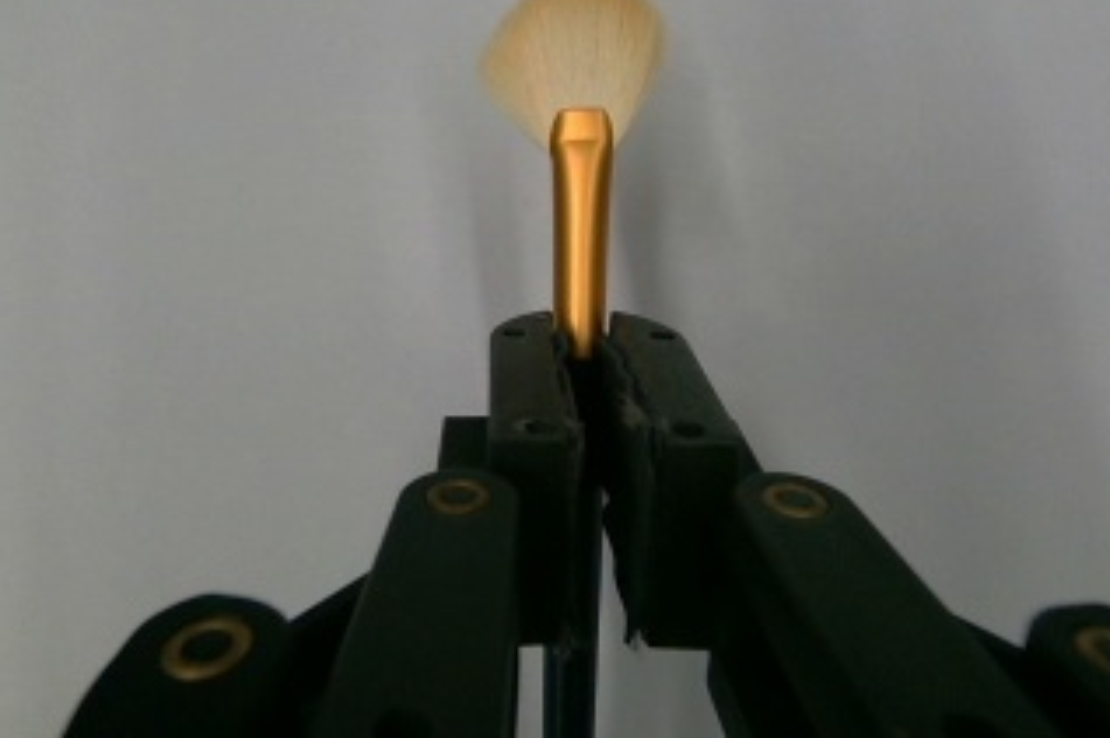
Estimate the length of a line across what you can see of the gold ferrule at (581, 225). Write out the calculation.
Real size ~ 2.9 cm
Edges: (581, 110), (581, 358)
Size in the image = 358 - 110 = 248 px
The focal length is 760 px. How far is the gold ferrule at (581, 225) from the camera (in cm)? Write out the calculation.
Depth = focal length * real size / size in the image = 760 * 2.9 / 248 = 8.9 cm
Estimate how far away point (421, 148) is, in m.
0.15
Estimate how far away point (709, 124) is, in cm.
14.5
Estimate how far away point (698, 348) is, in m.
0.14
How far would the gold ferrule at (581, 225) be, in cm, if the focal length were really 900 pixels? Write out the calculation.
Depth = focal length * real size / size in the image = 900 * 2.9 / 248 = 10.5 cm
